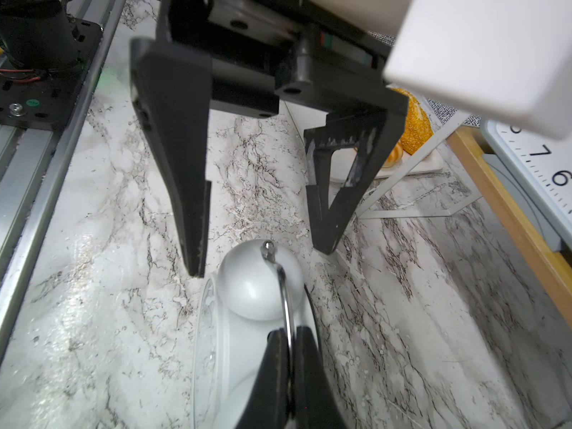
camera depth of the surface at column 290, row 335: 9 cm
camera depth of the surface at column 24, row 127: 26 cm
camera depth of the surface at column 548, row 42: 3 cm
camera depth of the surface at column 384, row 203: 39 cm
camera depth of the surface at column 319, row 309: 27 cm
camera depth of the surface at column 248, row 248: 11 cm
